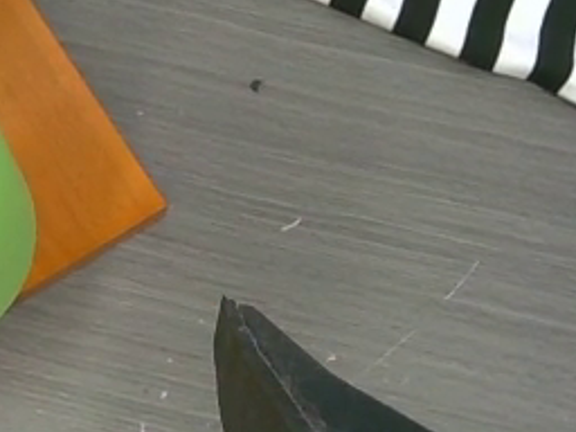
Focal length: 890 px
(1) Distance of point (43, 311) from camera < 1000 mm?
A. Yes
B. No
Solution: A.
(2) Distance of point (478, 210) from camera < 220 mm?
A. No
B. Yes
Solution: A.
(3) Distance of point (226, 154) from camera < 360 mm?
A. Yes
B. No
Solution: B.
(4) Distance of point (471, 325) from camera < 300 mm?
A. No
B. Yes
Solution: A.
(5) Distance of point (464, 424) from camera < 300 mm?
A. No
B. Yes
Solution: A.
(6) Distance of point (68, 329) from camera < 300 mm?
A. Yes
B. No
Solution: B.
(7) I want to know how far point (196, 192) is from the camera.
A. 217 mm
B. 474 mm
Solution: B.
(8) If you measured straight from point (226, 154) to point (68, 329) with a ruler, what would you get?
A. 68 mm
B. 127 mm
Solution: B.
